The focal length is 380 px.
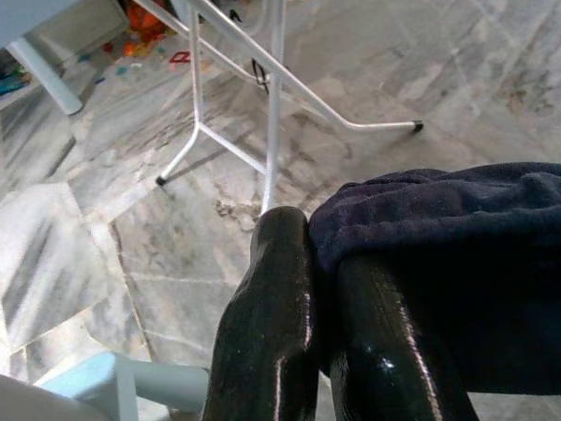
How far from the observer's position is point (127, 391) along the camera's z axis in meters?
0.590

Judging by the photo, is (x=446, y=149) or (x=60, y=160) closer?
(x=446, y=149)

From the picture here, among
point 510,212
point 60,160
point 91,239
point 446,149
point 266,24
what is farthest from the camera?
point 60,160

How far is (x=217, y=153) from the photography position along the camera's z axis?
1.247 meters

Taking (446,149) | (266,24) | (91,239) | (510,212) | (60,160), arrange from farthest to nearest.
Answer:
(60,160) > (91,239) > (446,149) > (266,24) > (510,212)

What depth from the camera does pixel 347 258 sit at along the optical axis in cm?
7.0

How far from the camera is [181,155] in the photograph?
1.185m

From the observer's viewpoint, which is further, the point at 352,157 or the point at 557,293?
the point at 352,157

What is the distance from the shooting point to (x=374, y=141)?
1061 millimetres

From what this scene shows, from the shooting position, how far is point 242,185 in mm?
1128

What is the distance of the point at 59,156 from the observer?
5.005 feet

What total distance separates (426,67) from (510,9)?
0.357 m

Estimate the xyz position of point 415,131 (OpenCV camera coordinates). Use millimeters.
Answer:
(370, -214, 1035)

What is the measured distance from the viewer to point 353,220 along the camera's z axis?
7.5 centimetres

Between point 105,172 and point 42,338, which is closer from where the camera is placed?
point 42,338

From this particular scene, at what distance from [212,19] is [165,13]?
40.0 centimetres

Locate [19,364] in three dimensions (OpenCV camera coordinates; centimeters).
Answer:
(-66.9, 39.3, 101.4)

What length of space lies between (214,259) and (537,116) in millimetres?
895

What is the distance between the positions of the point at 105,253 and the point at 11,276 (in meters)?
0.330

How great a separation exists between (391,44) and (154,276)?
1.054 m

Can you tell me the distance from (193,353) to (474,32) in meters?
1.247

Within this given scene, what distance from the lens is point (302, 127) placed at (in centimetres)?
118.8

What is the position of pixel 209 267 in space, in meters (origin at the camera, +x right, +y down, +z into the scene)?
(-0.181, 0.148, 0.998)
